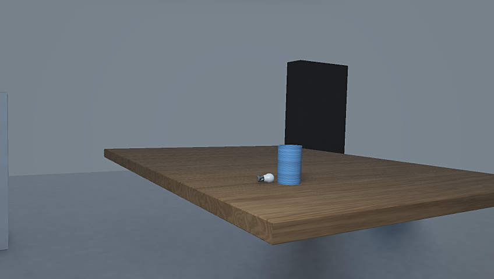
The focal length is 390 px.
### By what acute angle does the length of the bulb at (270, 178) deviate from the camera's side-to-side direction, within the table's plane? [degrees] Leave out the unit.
22

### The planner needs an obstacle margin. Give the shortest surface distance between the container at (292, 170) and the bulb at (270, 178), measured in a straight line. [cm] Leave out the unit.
0.8

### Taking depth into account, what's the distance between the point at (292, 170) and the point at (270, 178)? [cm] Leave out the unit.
4.6

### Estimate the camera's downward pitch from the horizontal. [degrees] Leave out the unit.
3

